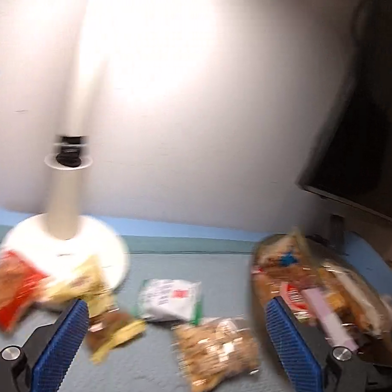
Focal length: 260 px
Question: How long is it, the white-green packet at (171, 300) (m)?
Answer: 0.070 m

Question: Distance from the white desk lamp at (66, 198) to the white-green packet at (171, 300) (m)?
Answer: 0.165 m

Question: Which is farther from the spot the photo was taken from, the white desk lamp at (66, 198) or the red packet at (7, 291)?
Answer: the white desk lamp

